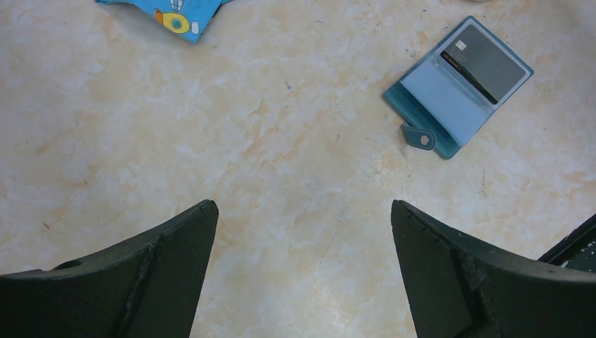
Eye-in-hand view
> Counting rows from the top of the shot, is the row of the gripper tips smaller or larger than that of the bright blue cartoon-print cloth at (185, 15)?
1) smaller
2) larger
2
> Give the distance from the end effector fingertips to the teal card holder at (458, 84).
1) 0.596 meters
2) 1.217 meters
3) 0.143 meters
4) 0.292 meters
4
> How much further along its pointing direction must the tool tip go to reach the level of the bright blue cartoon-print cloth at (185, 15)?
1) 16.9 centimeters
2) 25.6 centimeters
2
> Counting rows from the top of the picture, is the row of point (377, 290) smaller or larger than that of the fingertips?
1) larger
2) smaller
1
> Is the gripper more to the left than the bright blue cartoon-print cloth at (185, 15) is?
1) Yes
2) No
2
